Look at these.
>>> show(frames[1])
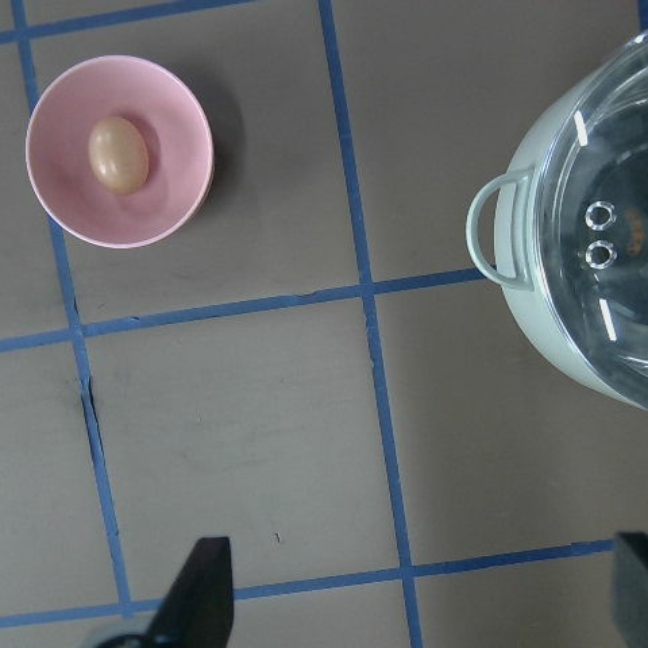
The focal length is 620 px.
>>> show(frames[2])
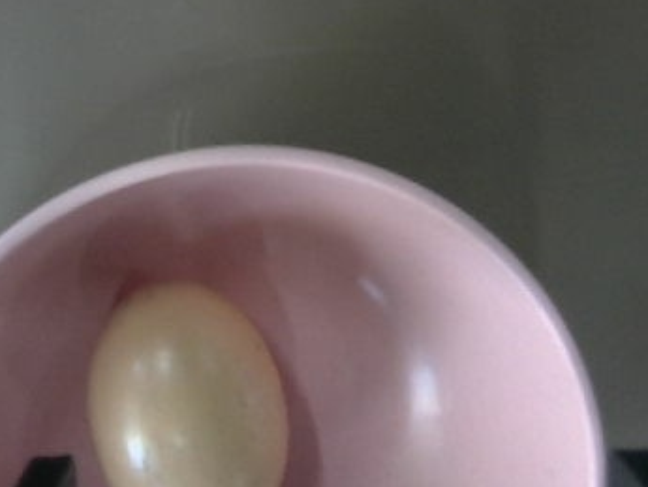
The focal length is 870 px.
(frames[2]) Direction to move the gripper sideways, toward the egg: left.
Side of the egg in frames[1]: left.
